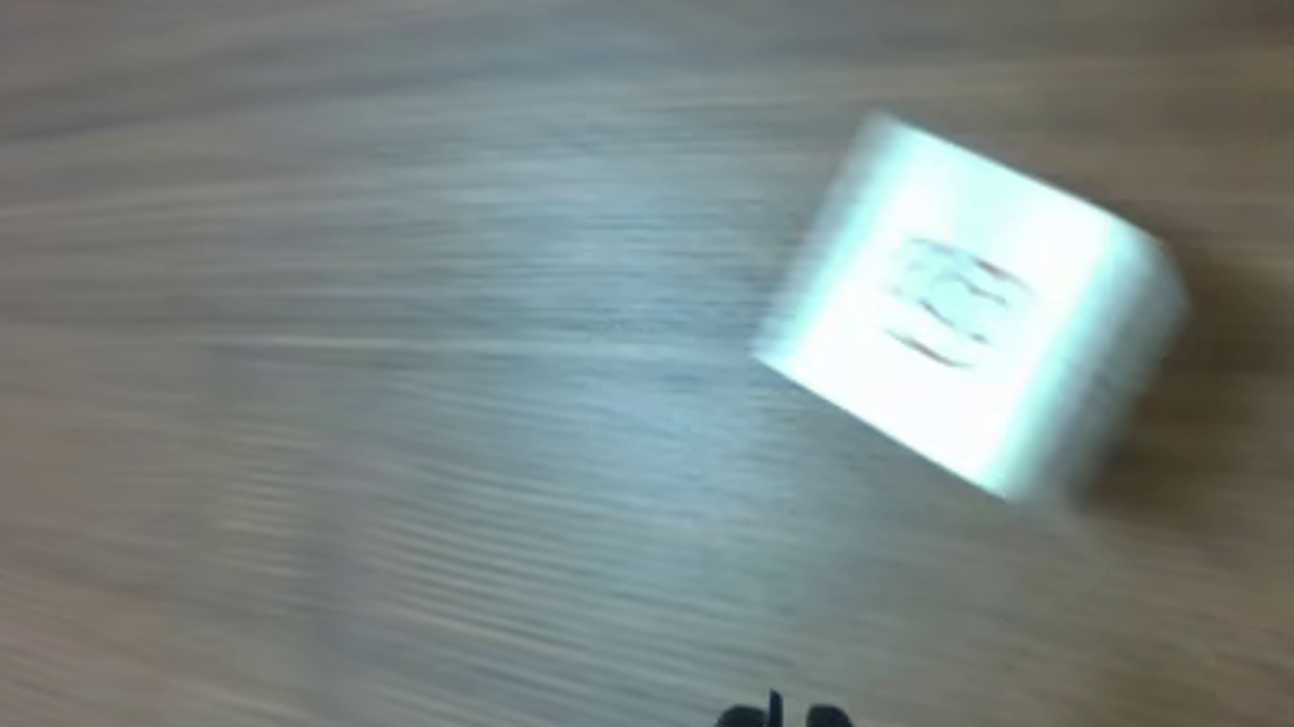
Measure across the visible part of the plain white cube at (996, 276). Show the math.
Real span ≈ 3.0 cm
Edge pixels: (911, 448), (1043, 184)
Apparent span = √((1043 − 911)² + (448 − 184)²) = 295 px
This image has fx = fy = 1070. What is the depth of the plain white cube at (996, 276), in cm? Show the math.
Distance = focal length × real span ÷ apparent span = 1070 × 3.0 ÷ 295 = 10.9 cm
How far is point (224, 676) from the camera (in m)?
0.19
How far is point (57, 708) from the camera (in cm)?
21.0
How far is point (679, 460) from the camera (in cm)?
15.6
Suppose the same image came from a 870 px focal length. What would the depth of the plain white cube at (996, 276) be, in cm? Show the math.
Distance = focal length × real span ÷ apparent span = 870 × 3.0 ÷ 295 = 8.8 cm
